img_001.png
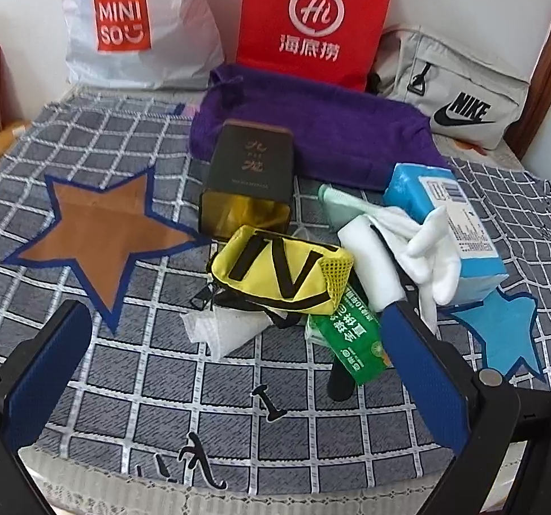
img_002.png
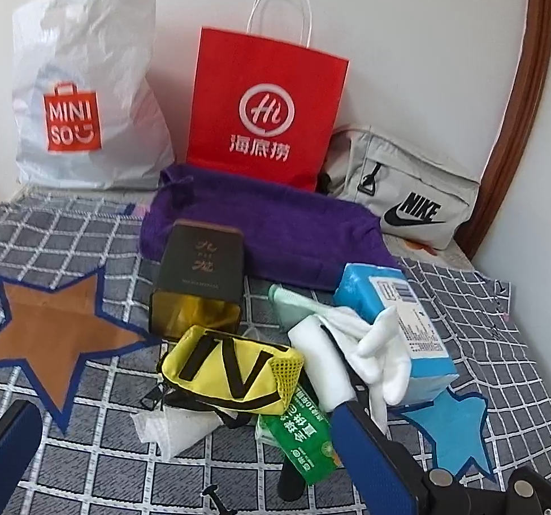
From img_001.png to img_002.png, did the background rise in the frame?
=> no
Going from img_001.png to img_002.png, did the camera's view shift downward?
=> no
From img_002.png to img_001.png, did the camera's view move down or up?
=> down
